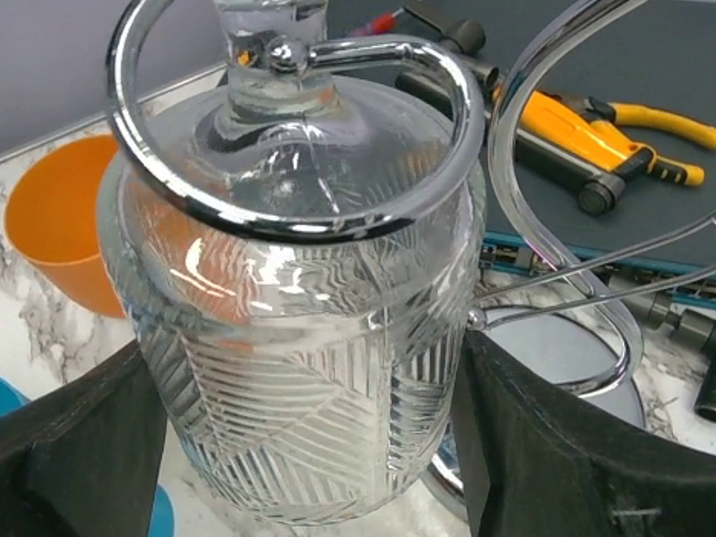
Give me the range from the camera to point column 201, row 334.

Approximately 91 mm

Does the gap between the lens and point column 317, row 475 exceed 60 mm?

Yes

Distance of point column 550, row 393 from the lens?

Approximately 102 mm

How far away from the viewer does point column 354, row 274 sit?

Approximately 91 mm

